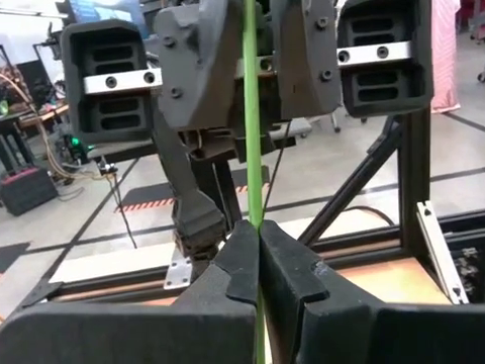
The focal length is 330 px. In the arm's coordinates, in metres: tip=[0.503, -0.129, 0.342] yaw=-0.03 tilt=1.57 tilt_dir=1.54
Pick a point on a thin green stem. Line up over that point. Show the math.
Thin green stem: at (253, 121)
Where the gripper would land: (256, 242)
Offset right in the picture ≈ 0.007 m
Offset up in the picture ≈ 0.019 m
Picture right, in the arm's axes = (cos(yaw), sin(yaw)) = (cos(-0.03), sin(-0.03)) = (1.000, -0.030)
Picture up, in the arm's axes = (-sin(yaw), cos(yaw)) = (0.030, 1.000)
Move = offset right · picture right + offset up · picture up = 0.007 · (1.000, -0.030) + 0.019 · (0.030, 1.000) = (0.008, 0.019) m
Goal = tip + move = (0.503, -0.129) + (0.008, 0.019) = (0.511, -0.110) m
Length of the move = √(0.008² + 0.019²) = 0.021 m
Already lined up (within 0.02 m)? 0.021 ≥ 0.02, so no
